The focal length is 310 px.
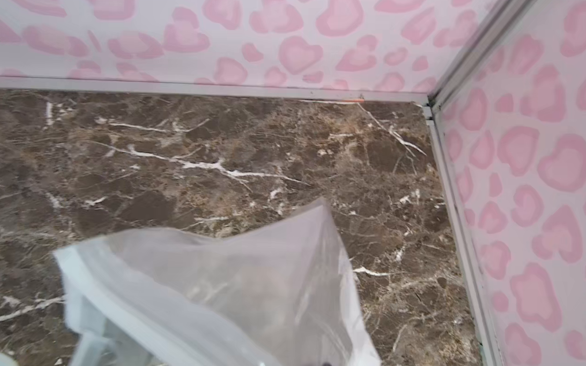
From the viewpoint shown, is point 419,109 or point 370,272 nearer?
point 370,272

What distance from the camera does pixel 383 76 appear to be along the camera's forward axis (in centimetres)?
58.8

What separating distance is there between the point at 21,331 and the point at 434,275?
0.555m

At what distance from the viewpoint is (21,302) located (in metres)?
0.396

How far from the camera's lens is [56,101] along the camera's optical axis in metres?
0.510

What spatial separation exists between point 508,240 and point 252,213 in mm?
414

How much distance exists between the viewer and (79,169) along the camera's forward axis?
1.547 feet

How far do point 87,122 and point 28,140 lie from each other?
78 millimetres

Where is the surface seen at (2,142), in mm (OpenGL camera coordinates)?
(-409, 52, -474)

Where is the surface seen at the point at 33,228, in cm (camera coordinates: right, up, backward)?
(-34.1, -5.8, -43.3)

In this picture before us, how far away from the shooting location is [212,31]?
1.603ft

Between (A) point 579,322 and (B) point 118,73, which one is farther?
(B) point 118,73

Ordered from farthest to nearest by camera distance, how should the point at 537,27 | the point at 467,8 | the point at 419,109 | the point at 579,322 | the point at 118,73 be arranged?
the point at 419,109, the point at 118,73, the point at 467,8, the point at 537,27, the point at 579,322

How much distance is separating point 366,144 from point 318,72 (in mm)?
149

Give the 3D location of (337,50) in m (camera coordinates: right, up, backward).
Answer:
(0.076, 0.205, -0.529)

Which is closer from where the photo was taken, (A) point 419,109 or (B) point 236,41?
(B) point 236,41

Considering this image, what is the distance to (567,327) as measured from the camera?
1.254 feet

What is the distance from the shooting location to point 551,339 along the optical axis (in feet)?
1.322

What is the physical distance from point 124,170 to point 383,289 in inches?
16.50

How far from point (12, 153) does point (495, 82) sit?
2.432 feet

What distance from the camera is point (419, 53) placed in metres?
0.543

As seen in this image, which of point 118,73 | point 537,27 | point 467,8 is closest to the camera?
point 537,27

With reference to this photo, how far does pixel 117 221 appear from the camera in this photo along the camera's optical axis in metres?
0.448
